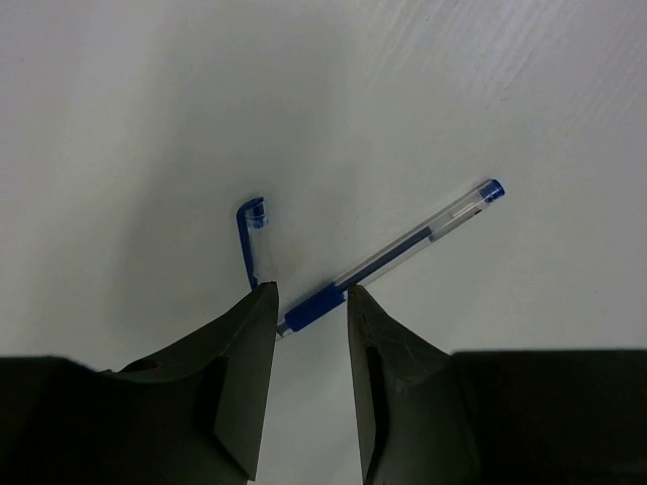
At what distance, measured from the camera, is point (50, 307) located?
17.9cm

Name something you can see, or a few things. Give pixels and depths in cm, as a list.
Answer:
- blue pen [390,254]: 18.2 cm

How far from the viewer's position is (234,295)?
0.186 metres

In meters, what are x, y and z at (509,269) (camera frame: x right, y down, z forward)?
(0.089, 0.013, 0.194)

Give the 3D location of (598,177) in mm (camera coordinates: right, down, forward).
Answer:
(120, -29, 174)

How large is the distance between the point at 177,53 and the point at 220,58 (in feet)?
0.048

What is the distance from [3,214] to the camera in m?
0.156

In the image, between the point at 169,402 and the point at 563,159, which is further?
the point at 563,159

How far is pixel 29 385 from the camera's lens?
35 mm

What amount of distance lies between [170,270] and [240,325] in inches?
3.56

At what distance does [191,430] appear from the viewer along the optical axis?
0.213 feet

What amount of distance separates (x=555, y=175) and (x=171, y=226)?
16.7 centimetres

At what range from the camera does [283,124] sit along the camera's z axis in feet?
0.492

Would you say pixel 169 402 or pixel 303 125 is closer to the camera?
pixel 169 402

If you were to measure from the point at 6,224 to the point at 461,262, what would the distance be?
19.7 centimetres

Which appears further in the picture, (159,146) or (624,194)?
(624,194)

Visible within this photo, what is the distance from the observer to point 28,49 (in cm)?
13.0

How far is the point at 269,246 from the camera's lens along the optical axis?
17.5 centimetres
